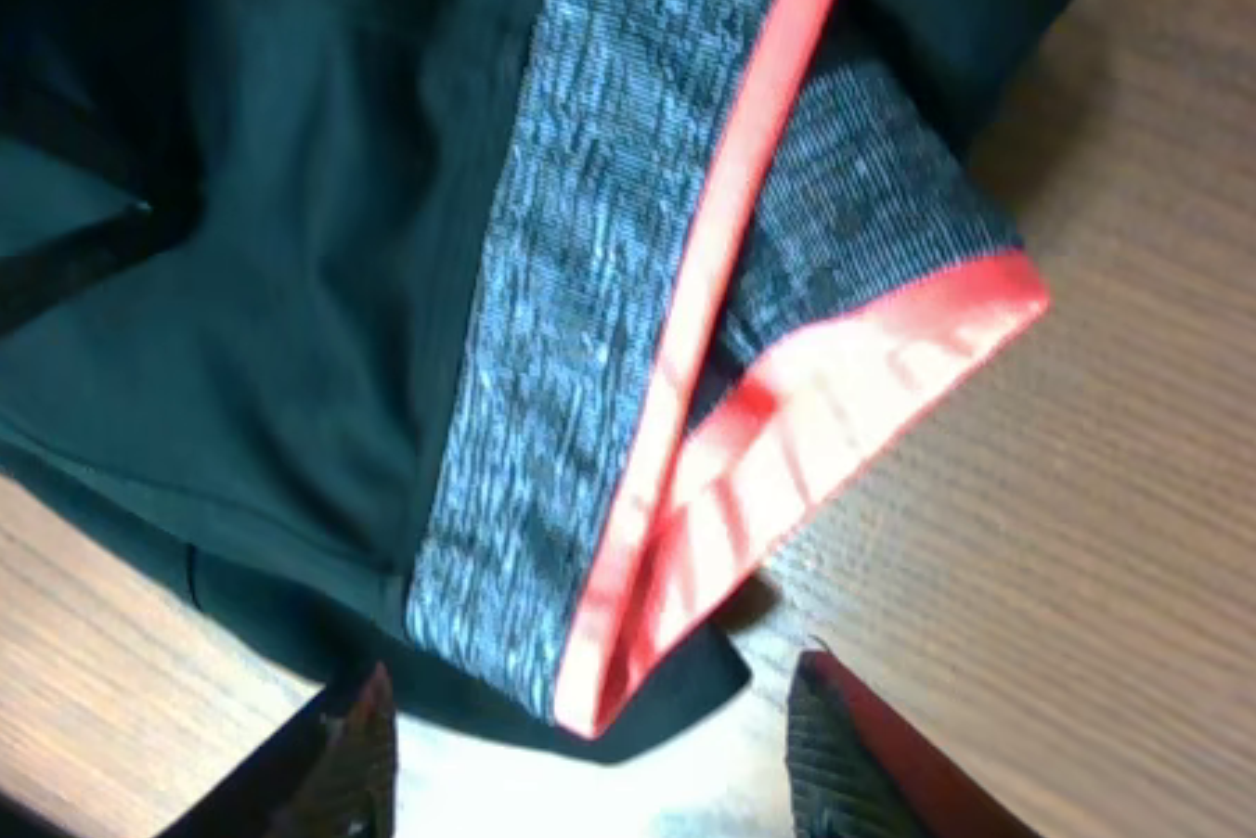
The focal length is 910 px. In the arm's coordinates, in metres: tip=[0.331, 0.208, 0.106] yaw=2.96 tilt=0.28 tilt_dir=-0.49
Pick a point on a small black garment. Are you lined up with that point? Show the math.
Small black garment: at (293, 37)
Spot straight below the gripper: (697, 453)
Error right in the image ≈ -0.088 m
Error up in the image ≈ 0.071 m
Image right, in the arm's axes = (cos(yaw), sin(yaw)) = (cos(2.96), sin(2.96)) = (-0.984, 0.181)
Image up, in the arm's axes = (-sin(yaw), cos(yaw)) = (-0.181, -0.984)
Move = error right * image right + error up * image up = -0.088 * (-0.984, 0.181) + 0.071 * (-0.181, -0.984) = (0.074, -0.086) m
Target = tip + move = (0.331, 0.208) + (0.074, -0.086) = (0.405, 0.122) m
Distance to move = sqrt(0.074^2 + (-0.086)^2) = 0.113 m
Lined up (within 0.02 m)? 0.113 >= 0.02, so no
